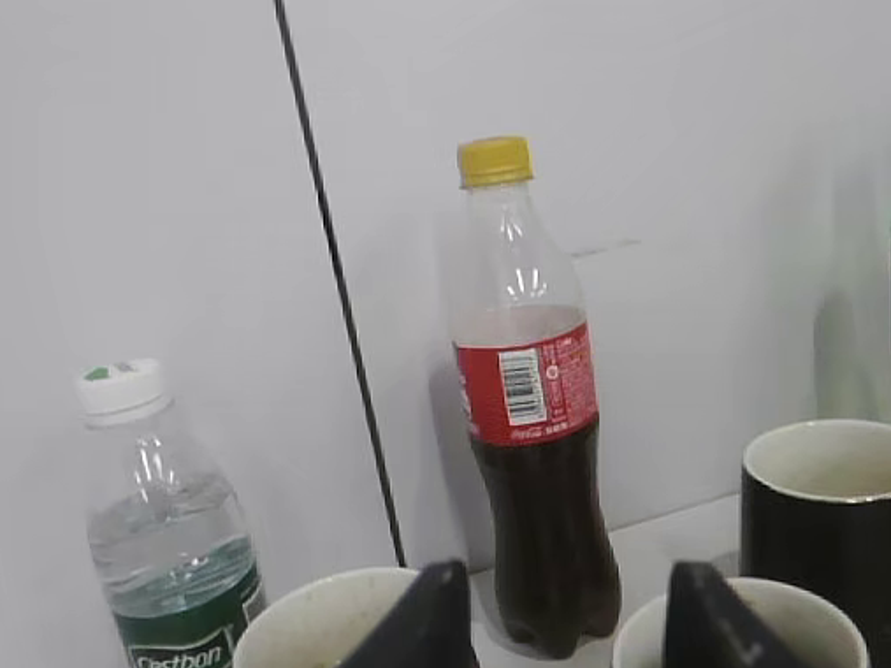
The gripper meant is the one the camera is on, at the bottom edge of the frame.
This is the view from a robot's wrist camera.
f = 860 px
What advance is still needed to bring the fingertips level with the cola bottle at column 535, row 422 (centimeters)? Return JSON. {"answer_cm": 24.5}
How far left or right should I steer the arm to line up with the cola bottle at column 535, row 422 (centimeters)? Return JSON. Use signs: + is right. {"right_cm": -0.8}
